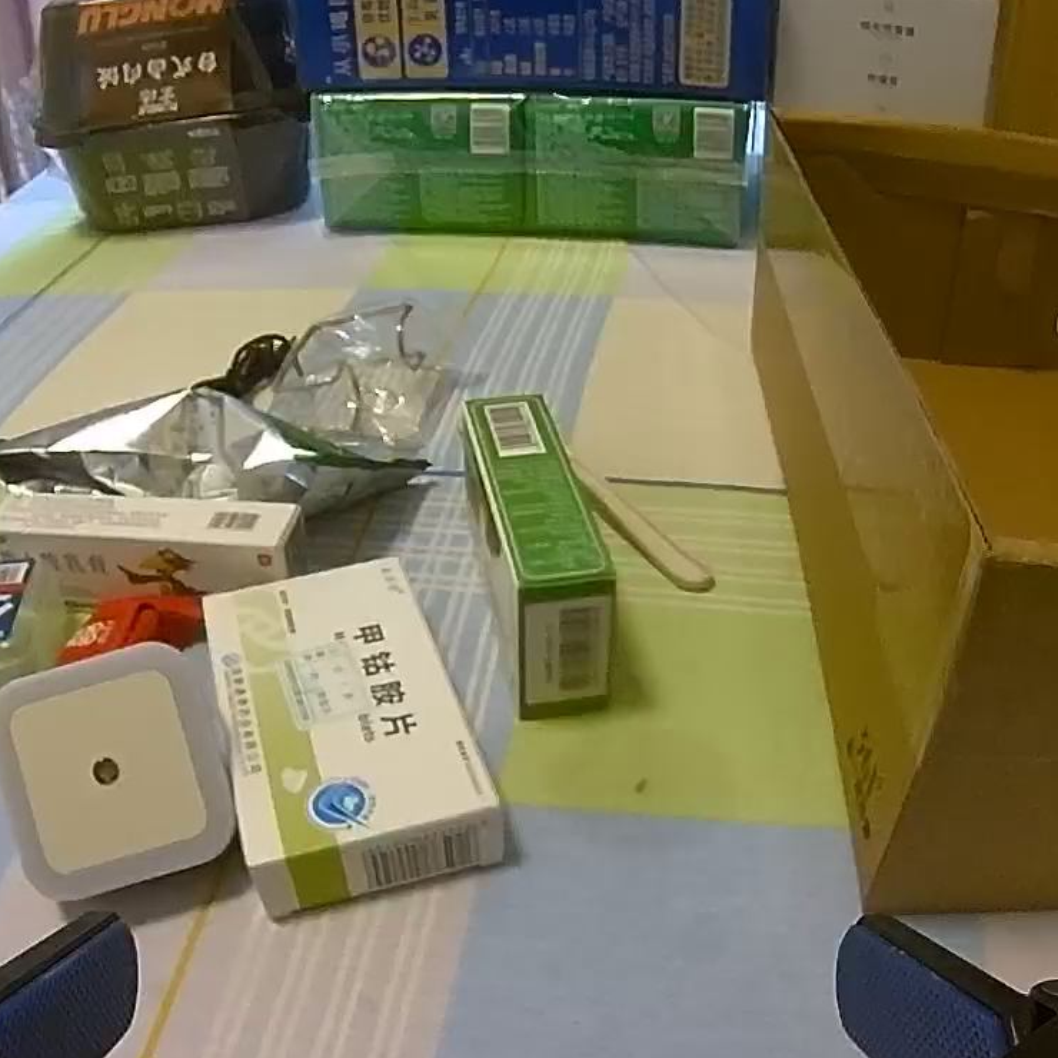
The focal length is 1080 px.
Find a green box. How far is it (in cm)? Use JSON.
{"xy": [542, 551], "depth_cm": 32.2}
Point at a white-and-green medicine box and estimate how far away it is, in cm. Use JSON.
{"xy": [356, 729], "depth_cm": 31.3}
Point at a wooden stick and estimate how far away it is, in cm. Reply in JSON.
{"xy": [649, 536], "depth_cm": 41.2}
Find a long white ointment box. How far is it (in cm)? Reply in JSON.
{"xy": [142, 544], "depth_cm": 36.9}
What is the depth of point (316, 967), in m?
0.283
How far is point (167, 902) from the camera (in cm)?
29.8
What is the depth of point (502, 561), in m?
0.332
